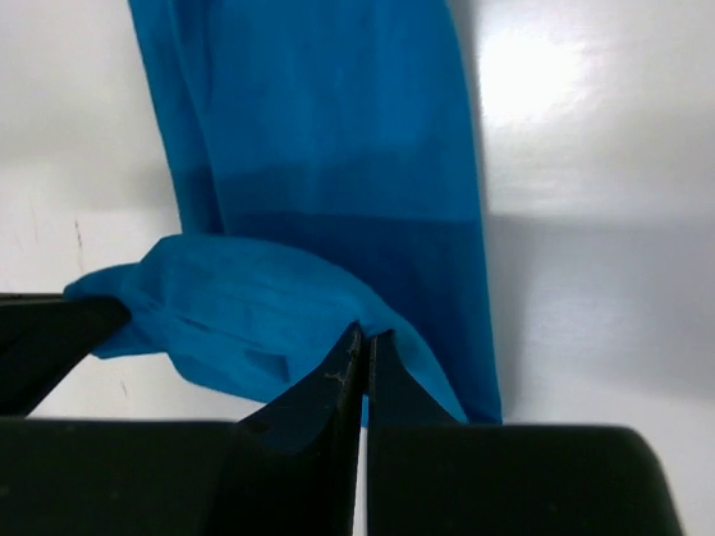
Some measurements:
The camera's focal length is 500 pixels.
Of point (591, 389) and point (99, 409), the camera is closer to point (591, 389).
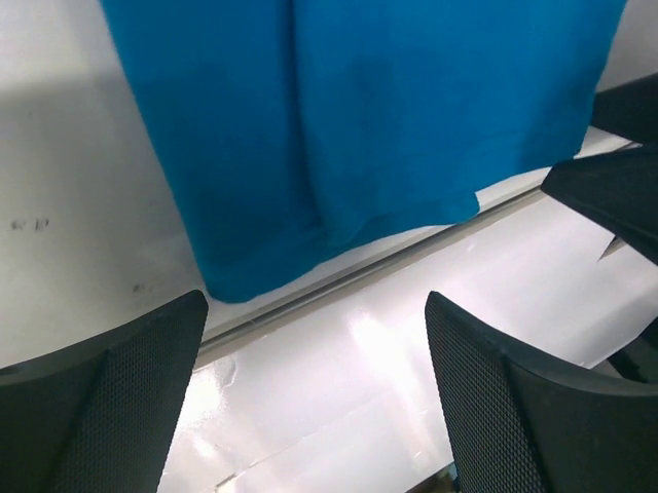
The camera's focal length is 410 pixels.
Of point (339, 453) and point (512, 137), the camera is closer to point (512, 137).
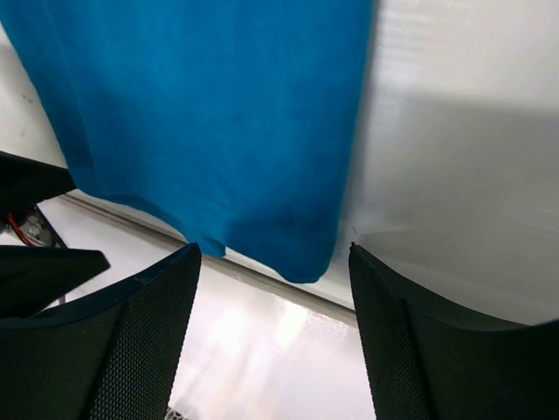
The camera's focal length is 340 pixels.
Of point (423, 240) and point (86, 398), the camera is closer to point (86, 398).
